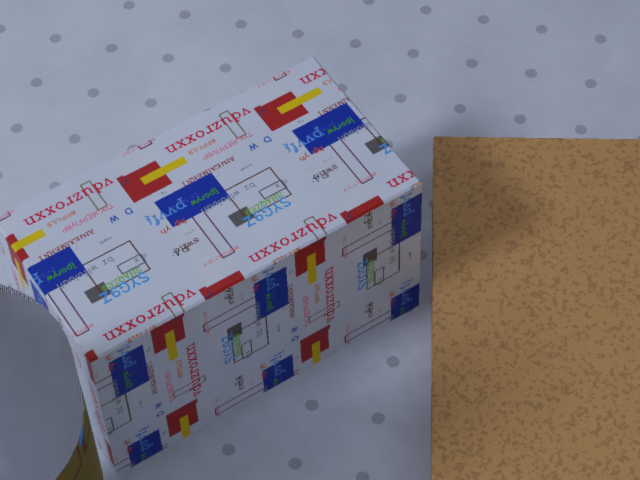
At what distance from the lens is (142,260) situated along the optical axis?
0.638m

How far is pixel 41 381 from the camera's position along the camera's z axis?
52.4cm

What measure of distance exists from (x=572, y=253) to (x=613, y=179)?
0.038 meters

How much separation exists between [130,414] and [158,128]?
0.514 feet

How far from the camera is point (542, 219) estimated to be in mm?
713

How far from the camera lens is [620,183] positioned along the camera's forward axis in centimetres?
72.2

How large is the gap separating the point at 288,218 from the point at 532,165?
12.4 cm

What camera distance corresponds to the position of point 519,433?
2.167 ft

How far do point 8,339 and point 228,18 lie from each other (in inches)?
12.45

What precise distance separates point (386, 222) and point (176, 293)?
0.080 meters

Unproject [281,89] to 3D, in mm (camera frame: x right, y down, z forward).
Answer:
(-14, -54, 679)

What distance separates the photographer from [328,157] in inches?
26.03

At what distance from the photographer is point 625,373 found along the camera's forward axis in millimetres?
673

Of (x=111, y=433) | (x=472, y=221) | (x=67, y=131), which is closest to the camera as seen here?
(x=111, y=433)

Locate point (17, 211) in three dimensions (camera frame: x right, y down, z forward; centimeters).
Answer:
(-10.3, -1.0, 65.1)

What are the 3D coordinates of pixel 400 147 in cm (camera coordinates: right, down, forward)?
(3.2, -3.7, 76.1)

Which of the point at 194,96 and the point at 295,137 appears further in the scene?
the point at 194,96

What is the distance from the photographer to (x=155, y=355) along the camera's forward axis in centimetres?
63.5

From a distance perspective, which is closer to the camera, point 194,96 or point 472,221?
point 472,221

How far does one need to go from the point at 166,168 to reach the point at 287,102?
0.050 metres

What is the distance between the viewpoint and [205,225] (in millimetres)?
646

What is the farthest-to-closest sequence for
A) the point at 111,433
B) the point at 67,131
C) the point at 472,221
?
the point at 67,131 → the point at 472,221 → the point at 111,433

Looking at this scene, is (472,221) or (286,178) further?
(472,221)
